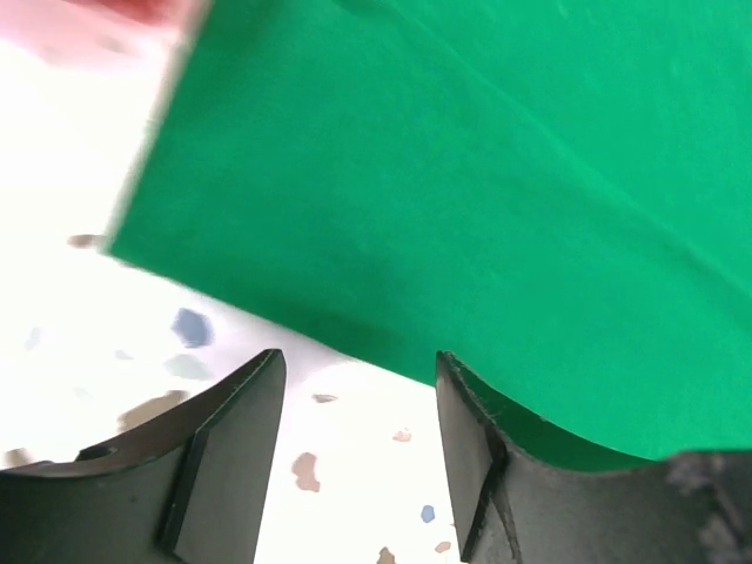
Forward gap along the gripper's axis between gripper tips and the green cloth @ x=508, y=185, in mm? 76 mm
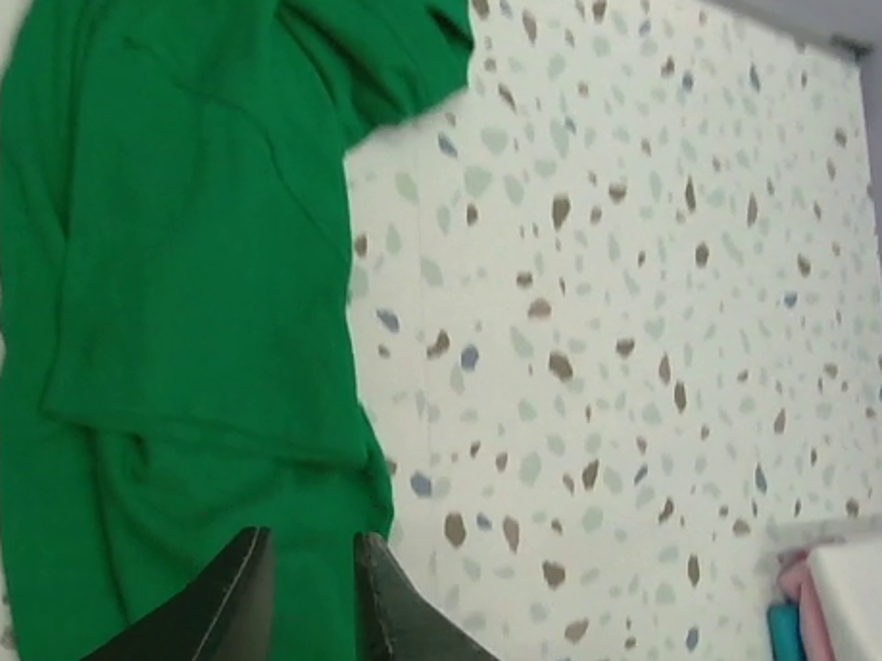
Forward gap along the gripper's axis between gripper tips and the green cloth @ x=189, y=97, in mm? 267 mm
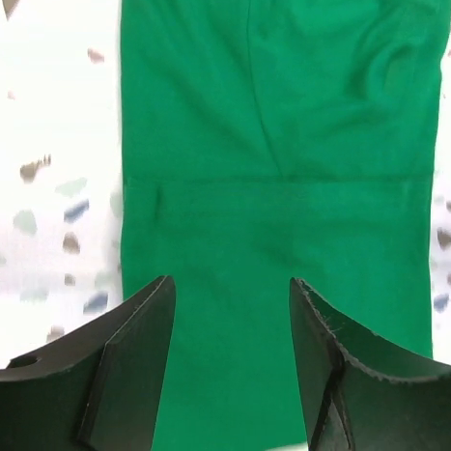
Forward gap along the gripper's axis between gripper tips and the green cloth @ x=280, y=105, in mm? 154 mm
